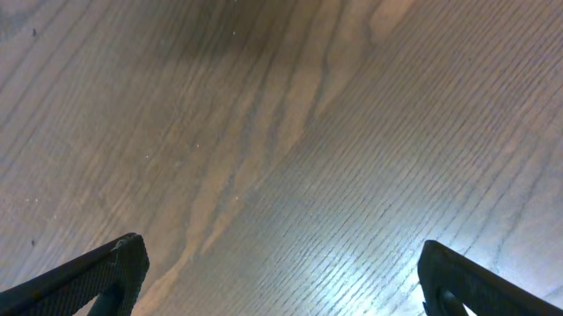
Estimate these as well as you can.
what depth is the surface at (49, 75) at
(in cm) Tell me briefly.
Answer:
The depth of the surface at (49, 75) is 25.1 cm.
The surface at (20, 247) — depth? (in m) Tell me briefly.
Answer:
Seen from the camera, the surface at (20, 247) lies at a depth of 0.279 m.
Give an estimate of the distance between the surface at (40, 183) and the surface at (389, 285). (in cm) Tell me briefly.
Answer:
The distance of the surface at (40, 183) from the surface at (389, 285) is about 32.5 cm.
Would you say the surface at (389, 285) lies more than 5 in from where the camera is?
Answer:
Yes.
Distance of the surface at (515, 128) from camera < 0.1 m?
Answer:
No.
